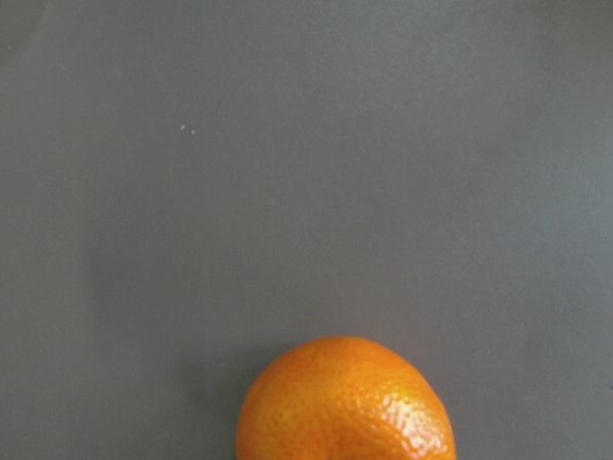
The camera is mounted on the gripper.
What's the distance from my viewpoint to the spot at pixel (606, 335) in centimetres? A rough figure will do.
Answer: 19 cm
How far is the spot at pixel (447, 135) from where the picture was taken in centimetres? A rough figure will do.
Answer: 20 cm
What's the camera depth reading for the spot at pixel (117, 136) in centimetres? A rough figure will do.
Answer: 21 cm
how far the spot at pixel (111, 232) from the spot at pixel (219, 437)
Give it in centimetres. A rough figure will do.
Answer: 10 cm
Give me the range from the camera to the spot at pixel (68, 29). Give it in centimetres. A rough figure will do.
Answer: 21 cm
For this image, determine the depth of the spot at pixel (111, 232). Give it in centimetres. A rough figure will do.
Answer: 21 cm
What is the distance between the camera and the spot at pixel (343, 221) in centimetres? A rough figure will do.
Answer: 20 cm
